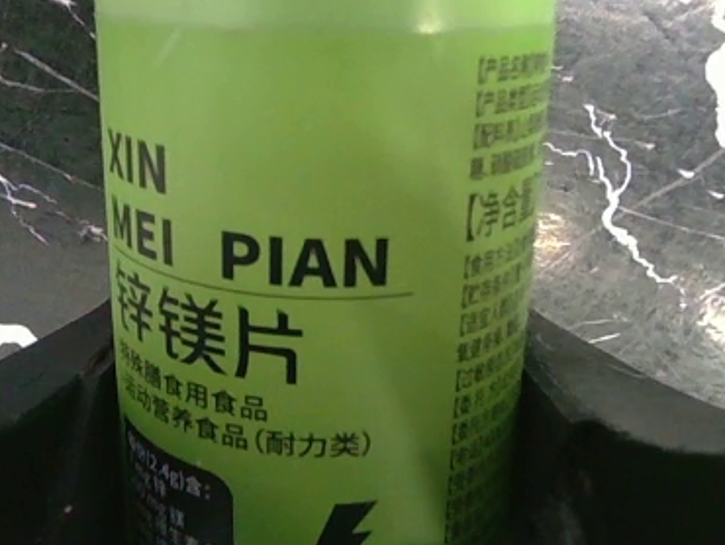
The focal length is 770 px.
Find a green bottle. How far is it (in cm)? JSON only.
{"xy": [324, 8], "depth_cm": 6.1}
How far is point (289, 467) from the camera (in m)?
0.073
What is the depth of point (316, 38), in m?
0.062
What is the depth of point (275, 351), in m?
0.070
